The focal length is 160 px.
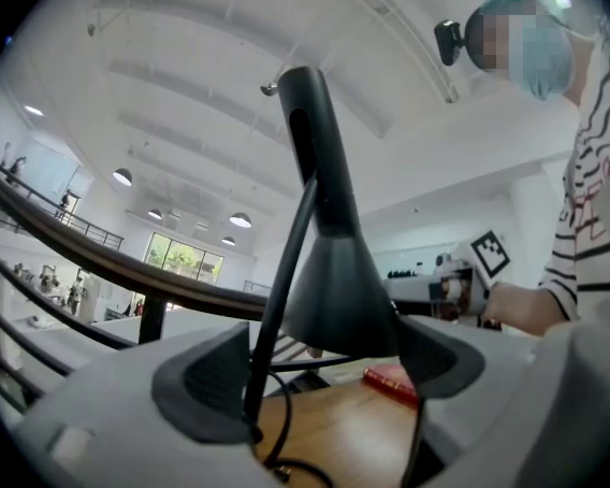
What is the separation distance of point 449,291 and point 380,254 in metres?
4.031

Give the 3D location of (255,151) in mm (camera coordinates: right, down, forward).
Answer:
(-1172, -2117, 3360)

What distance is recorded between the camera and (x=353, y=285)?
0.124 m

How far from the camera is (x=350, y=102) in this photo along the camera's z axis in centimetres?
184.9

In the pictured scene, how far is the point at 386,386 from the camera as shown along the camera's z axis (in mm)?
447

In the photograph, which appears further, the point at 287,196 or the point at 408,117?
the point at 287,196

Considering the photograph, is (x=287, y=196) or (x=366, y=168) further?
(x=287, y=196)

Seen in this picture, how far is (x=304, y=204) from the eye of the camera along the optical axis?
0.112 metres

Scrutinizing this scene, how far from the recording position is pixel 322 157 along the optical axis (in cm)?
12.0

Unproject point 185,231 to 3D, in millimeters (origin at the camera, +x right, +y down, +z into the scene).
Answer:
(-4300, -429, 5172)

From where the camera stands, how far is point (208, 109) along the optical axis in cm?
236.9

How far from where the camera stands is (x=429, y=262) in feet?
9.058

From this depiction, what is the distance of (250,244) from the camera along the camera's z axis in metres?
6.772

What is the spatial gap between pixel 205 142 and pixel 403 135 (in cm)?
419.2

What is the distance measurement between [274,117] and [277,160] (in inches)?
42.73

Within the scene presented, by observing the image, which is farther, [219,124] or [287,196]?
[287,196]

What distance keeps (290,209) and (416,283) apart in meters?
4.869

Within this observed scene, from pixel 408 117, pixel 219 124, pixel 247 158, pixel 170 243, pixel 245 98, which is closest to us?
pixel 408 117

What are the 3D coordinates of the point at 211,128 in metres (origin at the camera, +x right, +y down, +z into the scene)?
(-2.091, -2.484, 2.850)

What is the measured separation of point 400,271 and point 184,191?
715.9cm

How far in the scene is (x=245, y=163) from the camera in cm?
383.3

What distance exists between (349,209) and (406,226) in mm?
3903

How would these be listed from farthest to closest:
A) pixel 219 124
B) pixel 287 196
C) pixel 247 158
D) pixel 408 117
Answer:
pixel 287 196, pixel 247 158, pixel 219 124, pixel 408 117
